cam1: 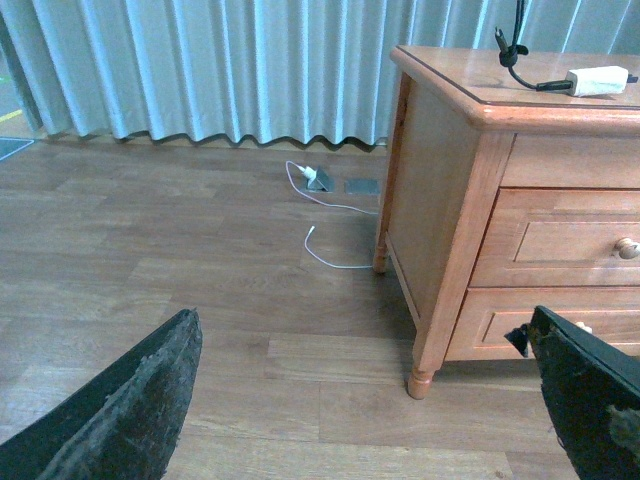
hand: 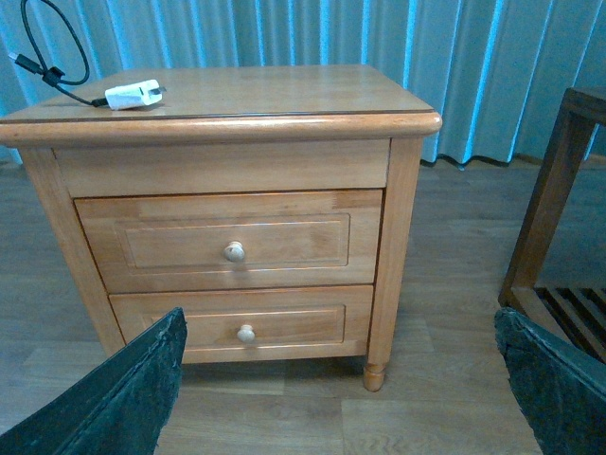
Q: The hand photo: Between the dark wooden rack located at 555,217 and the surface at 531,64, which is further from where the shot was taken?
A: the surface at 531,64
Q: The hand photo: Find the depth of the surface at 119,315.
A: 54.1 cm
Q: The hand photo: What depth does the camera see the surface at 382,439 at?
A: 60.4 cm
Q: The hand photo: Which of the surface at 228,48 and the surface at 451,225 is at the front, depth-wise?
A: the surface at 451,225
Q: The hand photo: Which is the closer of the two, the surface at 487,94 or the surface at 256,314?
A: the surface at 256,314
